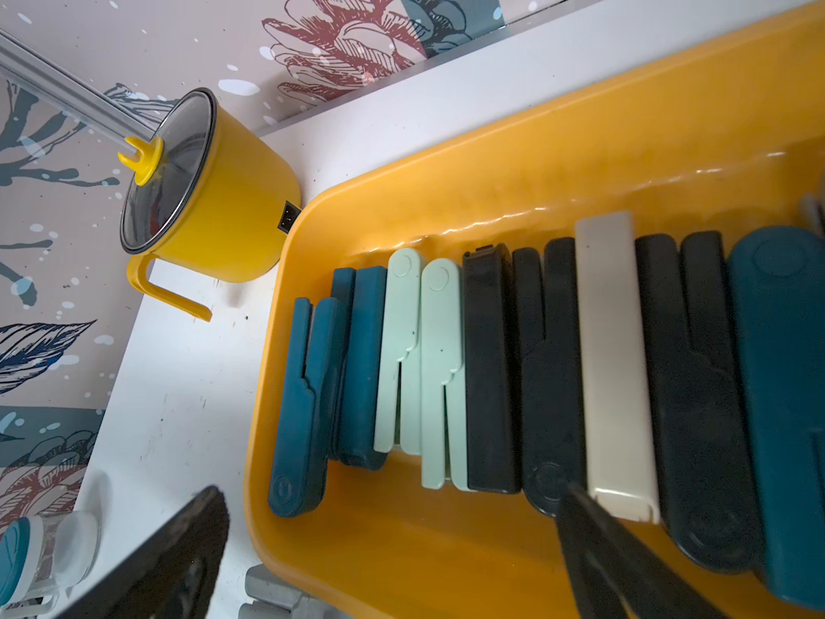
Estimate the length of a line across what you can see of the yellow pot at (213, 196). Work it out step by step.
Actual size ≈ 17.7 cm
Edges: (128, 263), (266, 146)
Apparent size = √((266 − 128)² + (263 − 146)²) = 181 px
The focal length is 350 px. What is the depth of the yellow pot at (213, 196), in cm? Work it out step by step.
Distance = focal length × actual size / apparent size = 350 × 17.7 / 181 = 34.2 cm
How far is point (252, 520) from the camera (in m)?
0.226
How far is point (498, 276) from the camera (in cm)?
21.7
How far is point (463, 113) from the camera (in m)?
0.314
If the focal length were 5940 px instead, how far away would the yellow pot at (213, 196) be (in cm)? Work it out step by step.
Distance = focal length × actual size / apparent size = 5940 × 17.7 / 181 = 580.9 cm
